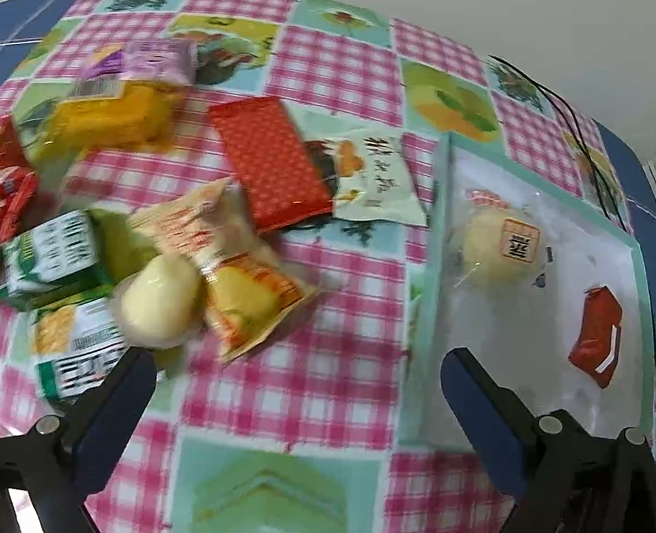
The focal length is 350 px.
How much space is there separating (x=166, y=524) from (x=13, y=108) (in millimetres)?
358

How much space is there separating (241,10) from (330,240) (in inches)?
11.28

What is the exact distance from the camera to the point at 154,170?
0.216 m

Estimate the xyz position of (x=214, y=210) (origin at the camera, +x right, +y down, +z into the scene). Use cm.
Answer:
(-6.1, -3.0, 18.0)

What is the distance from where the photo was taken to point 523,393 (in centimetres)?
21.8

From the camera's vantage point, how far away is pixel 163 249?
0.170 metres

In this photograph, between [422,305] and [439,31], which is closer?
[422,305]

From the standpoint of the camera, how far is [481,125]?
0.312 meters

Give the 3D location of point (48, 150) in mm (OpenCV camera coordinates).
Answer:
(-215, -89, 198)

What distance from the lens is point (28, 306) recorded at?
0.148 meters

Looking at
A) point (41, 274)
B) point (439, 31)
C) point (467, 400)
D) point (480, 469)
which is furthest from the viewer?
point (439, 31)

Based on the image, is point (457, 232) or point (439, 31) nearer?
point (457, 232)

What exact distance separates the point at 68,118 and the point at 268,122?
14.8 cm

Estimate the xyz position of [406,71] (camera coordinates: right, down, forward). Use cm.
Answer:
(8.5, -19.8, 31.6)

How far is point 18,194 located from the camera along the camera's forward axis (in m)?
0.149

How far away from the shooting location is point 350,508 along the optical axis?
6.54 inches

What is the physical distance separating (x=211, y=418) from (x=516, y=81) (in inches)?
19.82

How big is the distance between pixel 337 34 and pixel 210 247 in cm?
28.9

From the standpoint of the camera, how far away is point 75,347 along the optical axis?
0.459ft

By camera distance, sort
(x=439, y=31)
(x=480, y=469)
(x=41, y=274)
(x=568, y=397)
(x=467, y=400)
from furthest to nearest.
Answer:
(x=439, y=31)
(x=568, y=397)
(x=480, y=469)
(x=41, y=274)
(x=467, y=400)

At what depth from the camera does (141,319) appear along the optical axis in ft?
0.505

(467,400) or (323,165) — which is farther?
(323,165)

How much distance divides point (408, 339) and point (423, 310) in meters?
0.021
